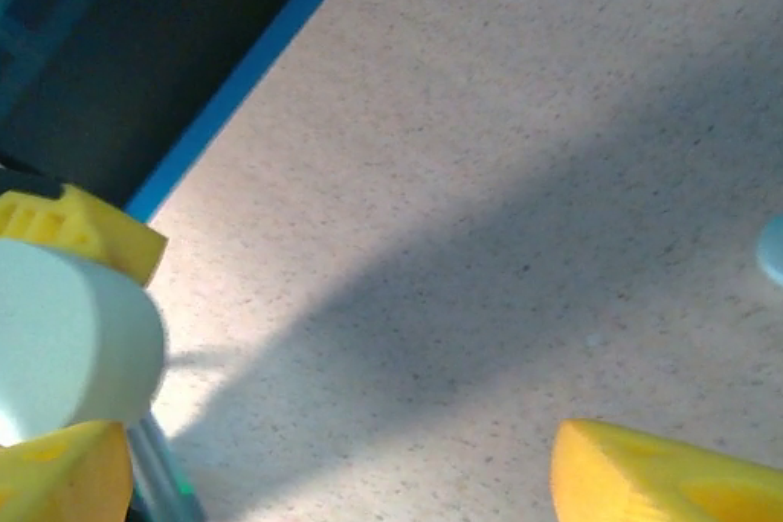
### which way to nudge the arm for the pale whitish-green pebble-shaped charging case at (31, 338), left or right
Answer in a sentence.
With the gripper as reference, the pale whitish-green pebble-shaped charging case sits to the left.

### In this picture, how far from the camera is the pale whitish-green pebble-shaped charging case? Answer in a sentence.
The pale whitish-green pebble-shaped charging case is at a depth of 12.4 cm.

